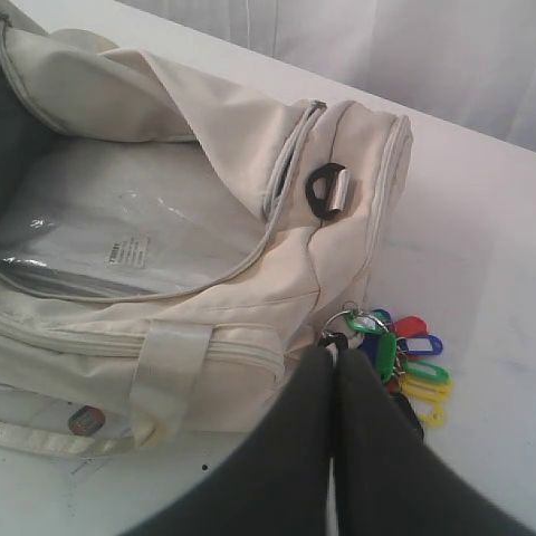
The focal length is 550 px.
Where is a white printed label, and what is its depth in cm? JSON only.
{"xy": [128, 251], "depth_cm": 46.8}
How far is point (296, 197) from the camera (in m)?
0.43
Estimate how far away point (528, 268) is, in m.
0.63
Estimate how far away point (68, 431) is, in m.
0.45
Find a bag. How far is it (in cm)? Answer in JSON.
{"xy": [181, 222], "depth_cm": 50.5}
